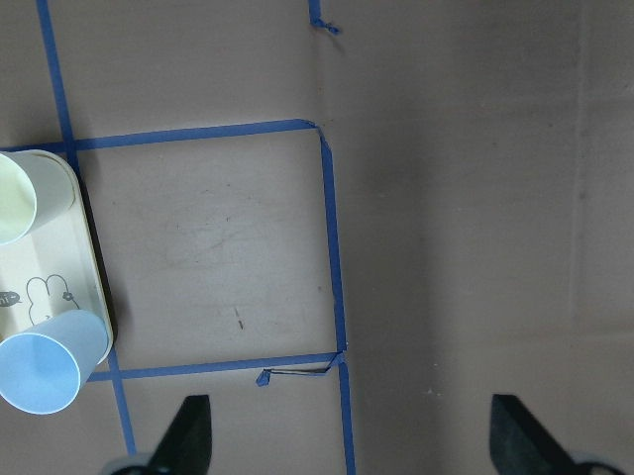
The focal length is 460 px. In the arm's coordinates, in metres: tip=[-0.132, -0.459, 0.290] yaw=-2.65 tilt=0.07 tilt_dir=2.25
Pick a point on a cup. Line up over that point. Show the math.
Cup: pixel (50, 360)
Spot straight below the gripper: (330, 244)
Offset right in the image ≈ -0.279 m
Offset up in the image ≈ -0.106 m
Image right, in the arm's axes = (cos(yaw), sin(yaw)) = (cos(-2.65), sin(-2.65)) = (-0.882, -0.472)
Image up, in the arm's axes = (-sin(yaw), cos(yaw)) = (0.472, -0.882)
Move = offset right × image right + offset up × image up = -0.279 × (-0.882, -0.472) + (-0.106) × (0.472, -0.882) = (0.196, 0.225) m
New position = tip + move = (-0.132, -0.459) + (0.196, 0.225) = (0.064, -0.234) m
Distance to move = √(0.196² + 0.225²) = 0.298 m
Lined up to begin with (within 0.02 m)? 0.298 ≥ 0.02, so no
